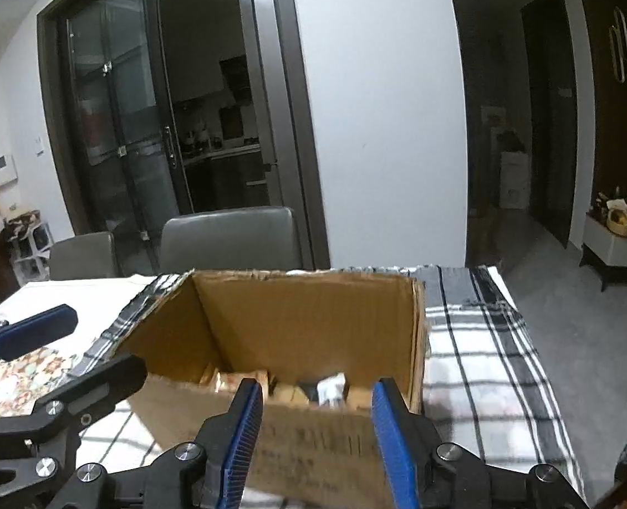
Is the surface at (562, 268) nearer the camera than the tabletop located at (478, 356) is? No
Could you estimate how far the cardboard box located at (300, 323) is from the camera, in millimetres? 326
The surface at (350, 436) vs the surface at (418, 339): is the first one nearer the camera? Yes
